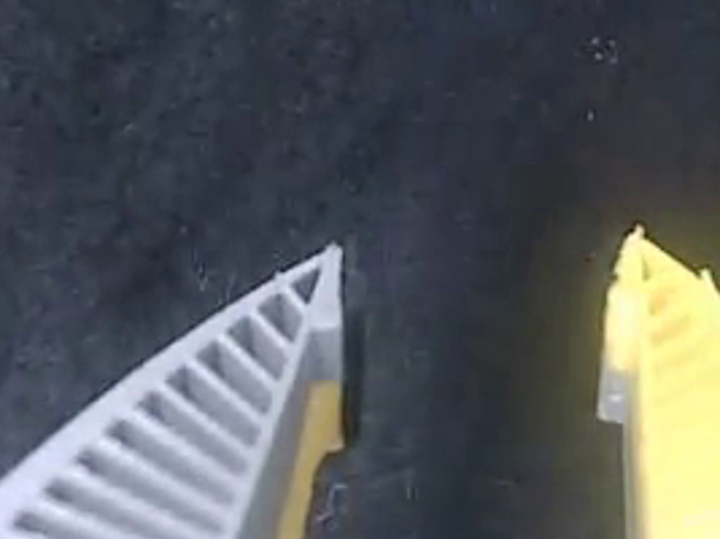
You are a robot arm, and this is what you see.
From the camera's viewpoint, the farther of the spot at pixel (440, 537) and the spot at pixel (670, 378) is the spot at pixel (440, 537).
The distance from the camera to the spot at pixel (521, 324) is 16 cm.
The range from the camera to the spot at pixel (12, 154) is 16 cm.
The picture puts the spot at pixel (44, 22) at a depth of 16 cm.
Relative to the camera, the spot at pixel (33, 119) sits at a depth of 16 cm.
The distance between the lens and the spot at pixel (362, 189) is 16 cm.
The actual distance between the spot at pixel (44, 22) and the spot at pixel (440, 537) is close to 8 cm.
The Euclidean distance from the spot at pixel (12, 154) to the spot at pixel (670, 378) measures 9 cm.
